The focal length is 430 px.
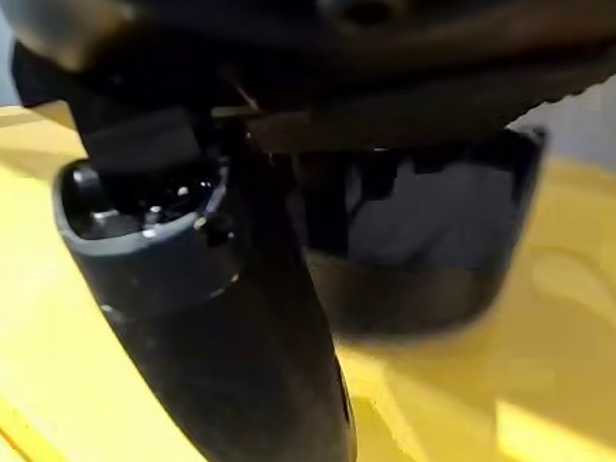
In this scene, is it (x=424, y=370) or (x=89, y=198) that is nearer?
(x=89, y=198)

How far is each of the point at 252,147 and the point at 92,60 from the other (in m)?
0.02

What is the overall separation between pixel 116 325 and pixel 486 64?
56mm

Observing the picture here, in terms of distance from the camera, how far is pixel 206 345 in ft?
0.16

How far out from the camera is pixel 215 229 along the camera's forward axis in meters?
0.05

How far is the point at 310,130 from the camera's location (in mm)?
70

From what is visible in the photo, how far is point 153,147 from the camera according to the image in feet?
0.17

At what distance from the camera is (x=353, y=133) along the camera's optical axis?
0.07 metres

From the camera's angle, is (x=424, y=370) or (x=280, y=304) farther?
(x=424, y=370)

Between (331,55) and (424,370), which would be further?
(424,370)

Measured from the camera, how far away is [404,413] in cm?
13.9

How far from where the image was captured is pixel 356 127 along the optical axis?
0.07 metres

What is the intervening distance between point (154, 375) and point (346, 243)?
123 millimetres

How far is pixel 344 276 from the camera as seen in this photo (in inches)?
6.74

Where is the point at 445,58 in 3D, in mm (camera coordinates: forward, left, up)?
(53, -17, 21)

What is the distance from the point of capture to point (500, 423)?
0.446ft

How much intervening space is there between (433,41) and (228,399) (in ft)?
0.16

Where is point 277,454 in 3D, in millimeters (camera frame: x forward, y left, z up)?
(61, 4, -33)

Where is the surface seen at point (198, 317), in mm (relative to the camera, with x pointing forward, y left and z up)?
(48, 12, -10)

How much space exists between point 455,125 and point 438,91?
0.046ft
